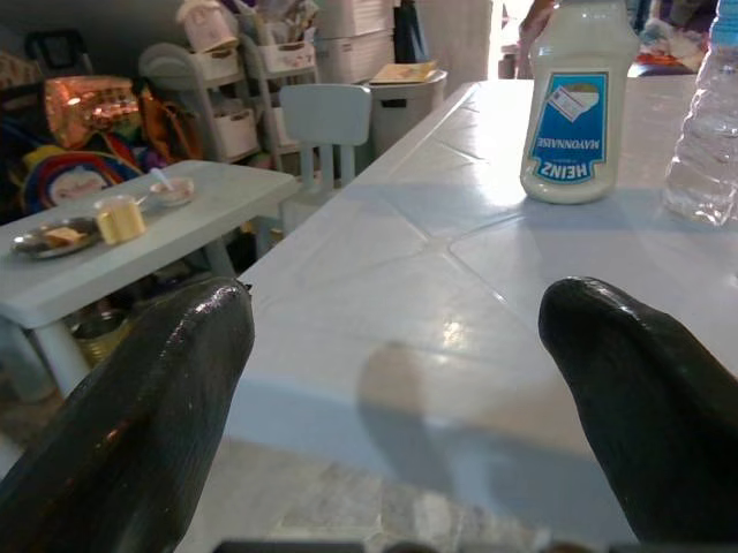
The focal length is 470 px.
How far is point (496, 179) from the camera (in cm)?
36.6
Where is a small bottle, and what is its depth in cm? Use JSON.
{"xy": [582, 54], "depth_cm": 26.3}
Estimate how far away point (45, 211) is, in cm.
113.8
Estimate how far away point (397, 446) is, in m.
0.174
